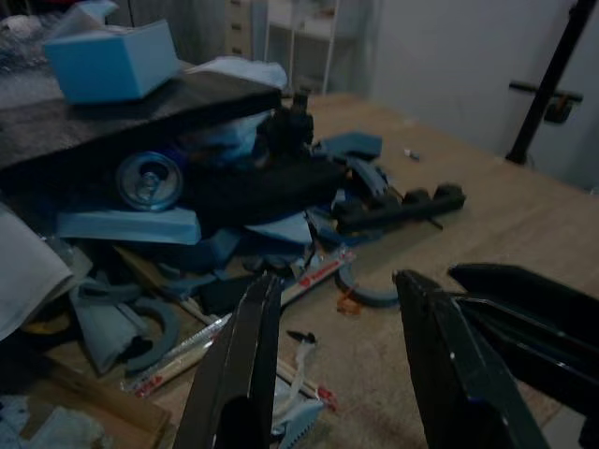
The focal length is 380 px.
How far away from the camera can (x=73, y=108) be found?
31.7 cm

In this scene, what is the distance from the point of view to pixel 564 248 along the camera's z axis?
41.4 centimetres

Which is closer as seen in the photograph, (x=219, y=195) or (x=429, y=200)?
(x=219, y=195)

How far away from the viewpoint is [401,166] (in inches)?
22.20

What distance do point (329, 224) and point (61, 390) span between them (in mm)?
262

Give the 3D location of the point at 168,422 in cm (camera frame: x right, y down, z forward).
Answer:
(-8.5, 12.6, 24.0)

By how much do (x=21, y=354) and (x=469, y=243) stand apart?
1.345 ft

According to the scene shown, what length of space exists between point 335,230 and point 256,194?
0.288 feet

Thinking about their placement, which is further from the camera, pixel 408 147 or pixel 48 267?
pixel 408 147

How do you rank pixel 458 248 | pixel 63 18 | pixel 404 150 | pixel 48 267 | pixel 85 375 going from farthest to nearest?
pixel 404 150 > pixel 458 248 > pixel 63 18 > pixel 85 375 > pixel 48 267

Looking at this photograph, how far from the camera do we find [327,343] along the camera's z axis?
295 mm

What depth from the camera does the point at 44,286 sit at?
204 mm

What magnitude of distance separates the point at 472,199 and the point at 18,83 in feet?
1.695

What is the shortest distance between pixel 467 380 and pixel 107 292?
29.2cm

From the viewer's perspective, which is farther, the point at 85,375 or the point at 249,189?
the point at 249,189

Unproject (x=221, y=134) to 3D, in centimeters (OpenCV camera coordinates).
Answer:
(-8.8, -9.8, 41.2)

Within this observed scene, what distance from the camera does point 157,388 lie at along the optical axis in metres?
0.257

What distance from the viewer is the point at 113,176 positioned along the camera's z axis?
0.996 ft

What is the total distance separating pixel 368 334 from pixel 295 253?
0.373 feet

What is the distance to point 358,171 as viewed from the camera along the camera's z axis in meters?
0.471

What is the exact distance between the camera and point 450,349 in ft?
0.246

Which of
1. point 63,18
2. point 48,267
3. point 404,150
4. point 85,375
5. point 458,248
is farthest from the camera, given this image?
point 404,150

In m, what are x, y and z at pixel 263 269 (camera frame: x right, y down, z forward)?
(-0.037, 0.043, 0.360)
